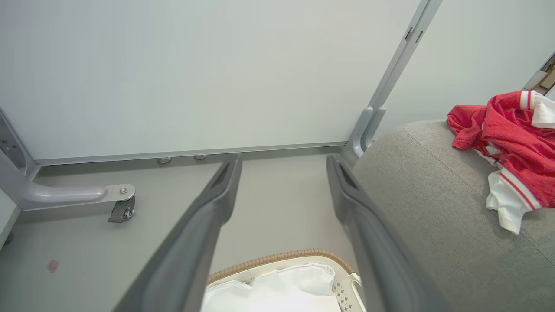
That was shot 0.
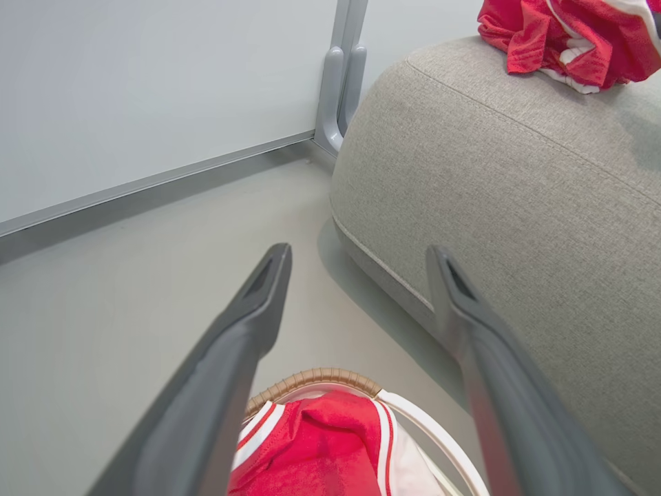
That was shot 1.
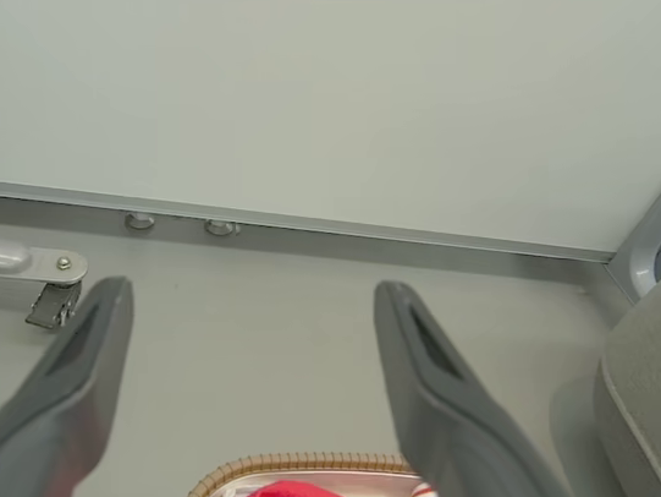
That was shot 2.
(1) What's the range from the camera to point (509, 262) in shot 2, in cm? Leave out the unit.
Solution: 93.6
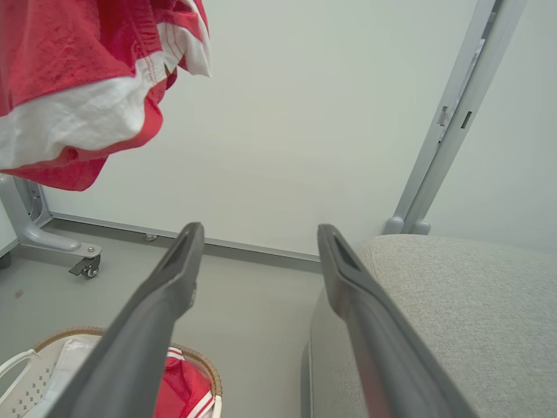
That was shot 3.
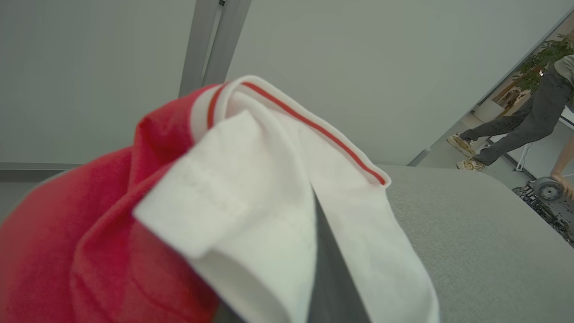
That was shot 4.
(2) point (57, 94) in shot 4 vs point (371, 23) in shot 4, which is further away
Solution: point (371, 23) in shot 4
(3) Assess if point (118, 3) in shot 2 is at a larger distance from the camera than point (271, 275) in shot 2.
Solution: nope
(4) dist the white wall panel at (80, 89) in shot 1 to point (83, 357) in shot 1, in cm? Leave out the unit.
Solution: 30.3
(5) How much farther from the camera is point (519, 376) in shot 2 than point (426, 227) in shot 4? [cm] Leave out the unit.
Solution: 43.6
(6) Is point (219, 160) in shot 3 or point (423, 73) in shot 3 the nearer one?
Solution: point (423, 73) in shot 3
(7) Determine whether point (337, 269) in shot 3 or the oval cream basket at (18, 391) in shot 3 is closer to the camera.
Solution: point (337, 269) in shot 3
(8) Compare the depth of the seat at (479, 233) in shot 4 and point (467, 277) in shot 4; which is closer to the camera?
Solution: point (467, 277) in shot 4
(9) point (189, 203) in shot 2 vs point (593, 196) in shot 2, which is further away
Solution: point (593, 196) in shot 2
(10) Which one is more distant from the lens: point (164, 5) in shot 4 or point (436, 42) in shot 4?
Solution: point (436, 42) in shot 4
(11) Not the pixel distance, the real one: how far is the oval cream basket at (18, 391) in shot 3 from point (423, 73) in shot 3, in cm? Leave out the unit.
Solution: 86.6
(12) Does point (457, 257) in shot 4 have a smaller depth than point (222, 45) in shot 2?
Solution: yep
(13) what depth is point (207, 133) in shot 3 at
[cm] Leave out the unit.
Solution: 64.6
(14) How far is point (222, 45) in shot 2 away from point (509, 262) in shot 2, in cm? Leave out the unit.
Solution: 55.5
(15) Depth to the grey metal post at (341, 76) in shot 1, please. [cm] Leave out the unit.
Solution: 62.7
